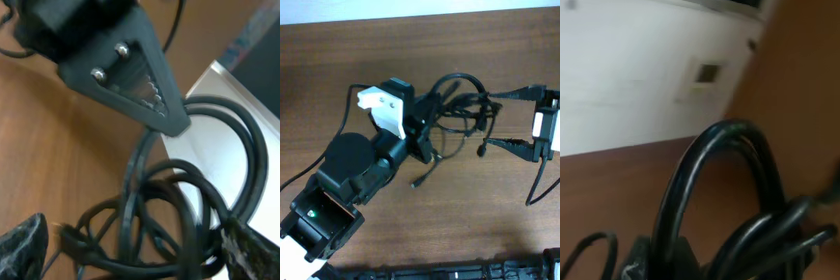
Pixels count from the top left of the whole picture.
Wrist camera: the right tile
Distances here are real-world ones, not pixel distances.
### The point at x=607, y=175 to the point at x=836, y=155, how far?
approx 55.7 cm

### The point at x=810, y=277 to the small socket at pixel x=705, y=74, how far?
approx 53.3 cm

### The point at x=724, y=104 to the point at x=807, y=95, how far?
approx 24.8 cm

### The point at x=597, y=92 to the point at x=731, y=86, how far?
approx 45.5 cm

### Find the distance between the small socket at pixel x=705, y=74 and the camera.
It's 89.1 cm away.

### Which is further off, the point at x=807, y=95 or the point at x=597, y=92?
The point at x=807, y=95 is the farther one.

### Give me the depth of the point at x=810, y=277.
72.8 cm or so.

### Which is the more distant of the point at x=836, y=155 and the point at x=731, y=86?
I think the point at x=731, y=86.

